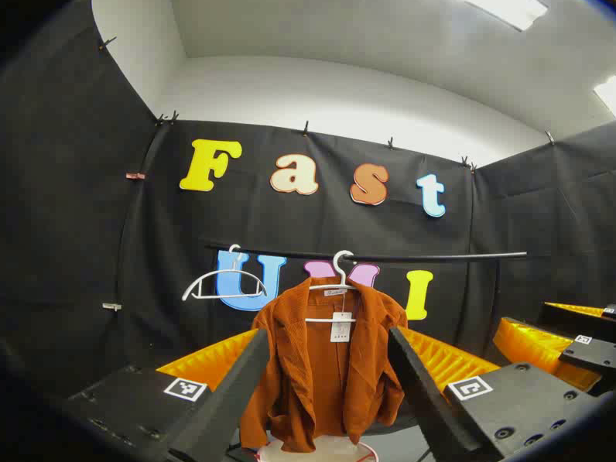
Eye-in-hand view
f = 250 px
Find the depth of the rust jacket @ x=328, y=360. [centimetres] Round it. Digits only. 57
i need the depth for point x=198, y=70
[centimetres] Round it. Digits only. 176
Which one is deeper in the image, point x=158, y=180 or point x=463, y=102? point x=463, y=102
